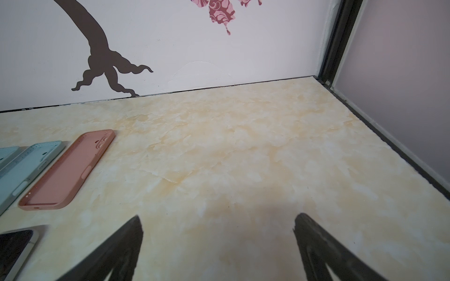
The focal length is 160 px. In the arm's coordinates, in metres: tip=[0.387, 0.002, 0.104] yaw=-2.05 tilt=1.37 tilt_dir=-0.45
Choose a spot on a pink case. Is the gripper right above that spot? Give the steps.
Pink case: pixel (52, 193)
Spot straight below the gripper: (227, 269)
Gap right in the picture ~ -0.261 m
Gap up in the picture ~ 0.093 m
Picture right, in the arm's axes = (cos(yaw), sin(yaw)) = (cos(-2.05), sin(-2.05)) = (-0.461, -0.887)
Picture up, in the arm's axes = (-sin(yaw), cos(yaw)) = (0.887, -0.461)
Move = gap right * picture right + gap up * picture up = -0.261 * (-0.461, -0.887) + 0.093 * (0.887, -0.461) = (0.203, 0.189) m
Goal = tip + move = (0.387, 0.002) + (0.203, 0.189) = (0.590, 0.191) m
Distance to move = sqrt(0.203**2 + 0.189**2) = 0.277 m
Lined up (within 0.02 m)? 0.277 >= 0.02, so no
